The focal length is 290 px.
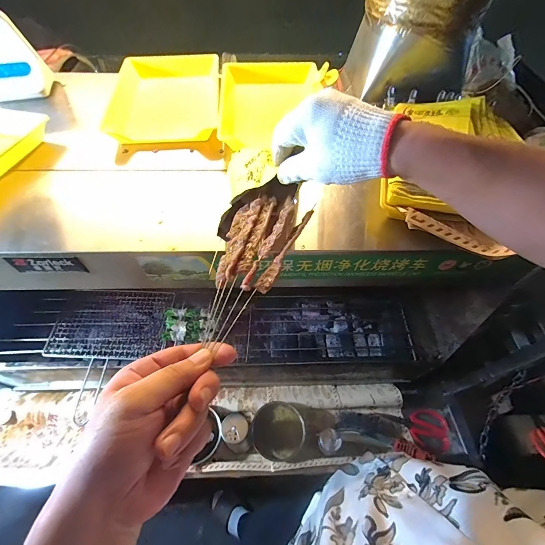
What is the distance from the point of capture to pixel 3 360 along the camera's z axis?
2.219ft

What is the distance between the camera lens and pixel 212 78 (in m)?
0.690

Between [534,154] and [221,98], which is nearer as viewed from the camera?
[534,154]

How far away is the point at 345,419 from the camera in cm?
78.4

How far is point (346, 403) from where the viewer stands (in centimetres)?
80.3

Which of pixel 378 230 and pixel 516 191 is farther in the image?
pixel 378 230

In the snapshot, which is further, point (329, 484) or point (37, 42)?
point (37, 42)

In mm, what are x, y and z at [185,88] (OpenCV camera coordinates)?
(-211, -448, 710)

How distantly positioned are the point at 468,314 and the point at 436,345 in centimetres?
14.7

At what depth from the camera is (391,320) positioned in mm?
778

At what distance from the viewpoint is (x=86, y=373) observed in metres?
0.663

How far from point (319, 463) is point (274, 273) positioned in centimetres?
63.9

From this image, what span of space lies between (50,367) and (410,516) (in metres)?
0.753

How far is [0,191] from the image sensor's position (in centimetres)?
46.5

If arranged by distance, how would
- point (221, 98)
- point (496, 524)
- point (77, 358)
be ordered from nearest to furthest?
point (496, 524) → point (221, 98) → point (77, 358)

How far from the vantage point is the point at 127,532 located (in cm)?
18.2

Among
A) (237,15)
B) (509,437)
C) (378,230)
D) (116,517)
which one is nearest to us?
(116,517)

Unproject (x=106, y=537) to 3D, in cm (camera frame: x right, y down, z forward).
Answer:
(-9.9, 15.7, 17.4)

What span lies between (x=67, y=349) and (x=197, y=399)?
66.1 centimetres

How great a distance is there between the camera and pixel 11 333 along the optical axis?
0.711m

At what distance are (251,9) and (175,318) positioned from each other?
1217mm

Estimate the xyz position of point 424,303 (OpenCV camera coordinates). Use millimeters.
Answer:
(411, 85, 789)

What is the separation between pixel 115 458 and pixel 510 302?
2.271 feet
